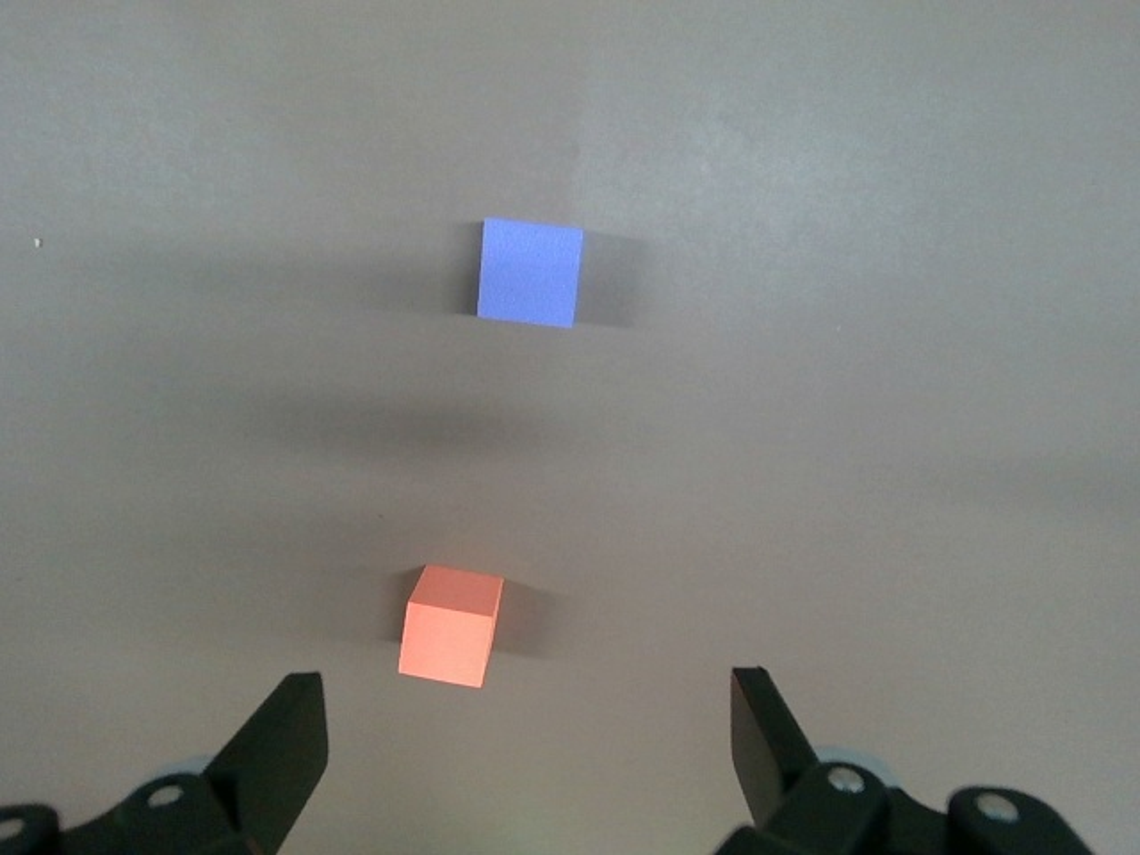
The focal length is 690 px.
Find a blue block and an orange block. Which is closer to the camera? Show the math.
Blue block: at (531, 262), depth ≈ 41.5 cm
Orange block: at (453, 606), depth ≈ 48.9 cm
Compare the depths: 41.5 < 48.9
Closer: blue block
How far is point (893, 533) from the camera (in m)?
0.520
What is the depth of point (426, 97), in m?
0.444
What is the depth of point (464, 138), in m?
0.451
